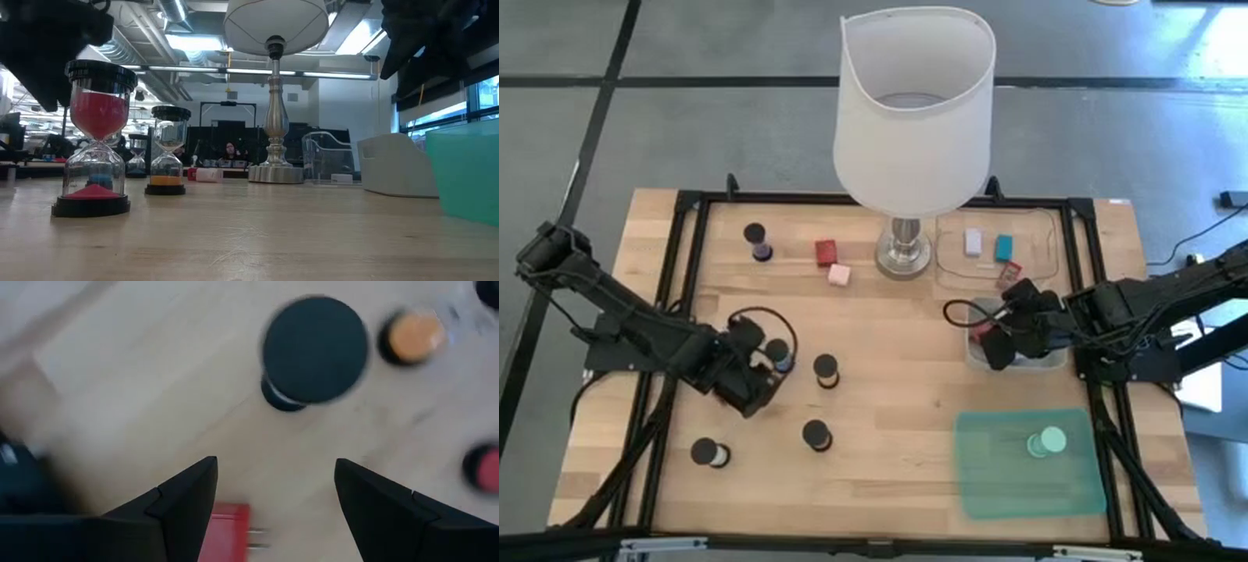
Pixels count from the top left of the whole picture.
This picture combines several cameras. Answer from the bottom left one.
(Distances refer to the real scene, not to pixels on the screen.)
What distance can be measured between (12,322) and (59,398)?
7.2 cm

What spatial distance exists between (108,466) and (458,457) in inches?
11.41

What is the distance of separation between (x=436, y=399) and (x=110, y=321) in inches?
10.81

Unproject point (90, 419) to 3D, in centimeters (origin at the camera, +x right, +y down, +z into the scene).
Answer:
(-13.4, -0.4, 20.8)

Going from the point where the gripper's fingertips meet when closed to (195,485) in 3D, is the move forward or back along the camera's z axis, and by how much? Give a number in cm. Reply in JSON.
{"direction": "back", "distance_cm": 3.2}

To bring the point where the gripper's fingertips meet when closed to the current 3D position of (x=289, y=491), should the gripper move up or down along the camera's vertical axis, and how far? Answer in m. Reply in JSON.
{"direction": "down", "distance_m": 0.037}

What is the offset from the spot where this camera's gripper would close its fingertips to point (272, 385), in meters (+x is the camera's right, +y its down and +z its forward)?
(-0.001, -0.036, 0.001)

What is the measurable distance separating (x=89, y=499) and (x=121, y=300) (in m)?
0.17

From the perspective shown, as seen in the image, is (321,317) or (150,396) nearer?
(321,317)

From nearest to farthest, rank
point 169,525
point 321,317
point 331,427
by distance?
1. point 169,525
2. point 321,317
3. point 331,427

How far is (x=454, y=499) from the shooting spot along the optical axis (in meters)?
0.21

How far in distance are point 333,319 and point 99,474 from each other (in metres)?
0.21

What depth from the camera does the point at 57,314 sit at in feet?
0.68

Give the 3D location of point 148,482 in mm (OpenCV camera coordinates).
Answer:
(-86, 48, 210)

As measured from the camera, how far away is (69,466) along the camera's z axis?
0.688 feet

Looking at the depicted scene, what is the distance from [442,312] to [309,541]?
216 mm

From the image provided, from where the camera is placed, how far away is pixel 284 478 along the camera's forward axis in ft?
0.68

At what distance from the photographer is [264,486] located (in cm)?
20.9

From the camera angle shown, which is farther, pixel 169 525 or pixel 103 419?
pixel 103 419

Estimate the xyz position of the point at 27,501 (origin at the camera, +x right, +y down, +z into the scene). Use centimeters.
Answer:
(-17.1, 5.9, 19.0)

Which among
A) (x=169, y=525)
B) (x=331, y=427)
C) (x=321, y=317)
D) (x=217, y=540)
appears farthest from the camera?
(x=331, y=427)

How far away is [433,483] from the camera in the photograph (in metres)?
0.21

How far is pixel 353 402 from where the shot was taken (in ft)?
0.67

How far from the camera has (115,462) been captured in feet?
0.69

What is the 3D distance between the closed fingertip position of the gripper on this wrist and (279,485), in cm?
10.4

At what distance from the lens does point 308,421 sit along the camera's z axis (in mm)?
206
